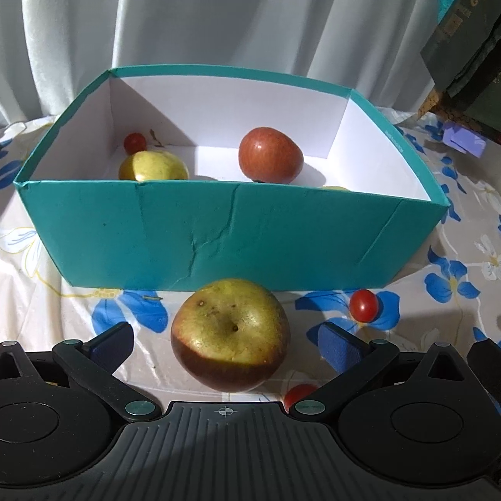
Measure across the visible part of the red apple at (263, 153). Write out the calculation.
Real size ≈ 6.6 cm
Opposite edges: (238, 150), (304, 160)
Size in the image = √((304 - 238)² + (160 - 150)²) = 67 px
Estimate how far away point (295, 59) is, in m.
0.419
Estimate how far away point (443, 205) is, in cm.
15.7
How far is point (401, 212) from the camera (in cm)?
16.0
